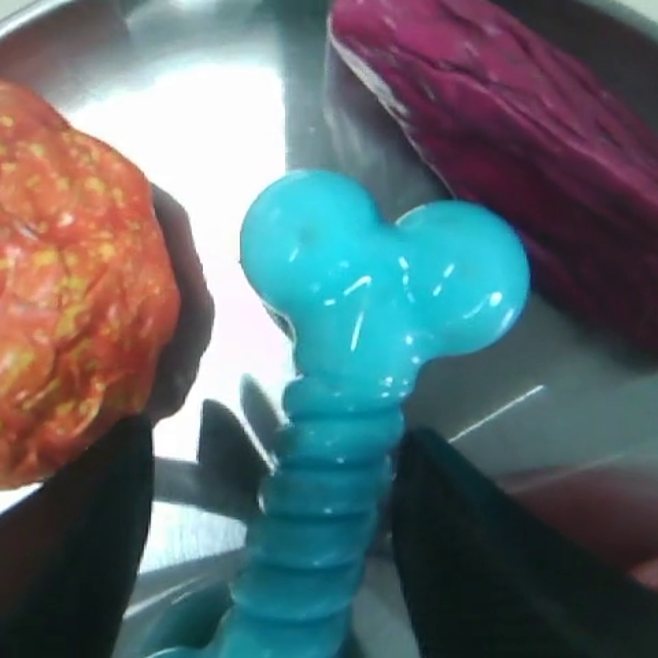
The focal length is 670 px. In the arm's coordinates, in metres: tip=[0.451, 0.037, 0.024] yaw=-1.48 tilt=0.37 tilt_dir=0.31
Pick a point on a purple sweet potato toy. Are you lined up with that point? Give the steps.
Purple sweet potato toy: at (538, 178)
Going straight down, the gripper lands at: (272, 479)
Error right in the image ≈ 0.048 m
Error up in the image ≈ 0.058 m
Image right, in the arm's axes = (cos(yaw), sin(yaw)) = (cos(-1.48), sin(-1.48)) = (0.091, -0.996)
Image up, in the arm's axes = (-sin(yaw), cos(yaw)) = (0.996, 0.091)
Move = error right * image right + error up * image up = 0.048 * (0.091, -0.996) + 0.058 * (0.996, 0.091) = (0.062, -0.043) m
Target = tip + move = (0.451, 0.037) + (0.062, -0.043) = (0.513, -0.006) m
Distance to move = sqrt(0.062^2 + (-0.043)^2) = 0.075 m
Lined up (within 0.02 m)? 0.075 >= 0.02, so no
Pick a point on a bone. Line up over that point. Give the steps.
Bone: at (340, 465)
Going straight down, the gripper lands at: (272, 479)
Error right in the image ≈ 0.012 m
Error up in the image ≈ 0.004 m
Image right, in the arm's axes = (cos(yaw), sin(yaw)) = (cos(-1.48), sin(-1.48)) = (0.091, -0.996)
Image up, in the arm's axes = (-sin(yaw), cos(yaw)) = (0.996, 0.091)
Move = error right * image right + error up * image up = 0.012 * (0.091, -0.996) + 0.004 * (0.996, 0.091) = (0.005, -0.012) m
Target = tip + move = (0.451, 0.037) + (0.005, -0.012) = (0.456, 0.025) m
Distance to move = sqrt(0.005^2 + (-0.012)^2) = 0.013 m
Lined up before moving (within 0.02 m)? 0.013 < 0.02, so yes
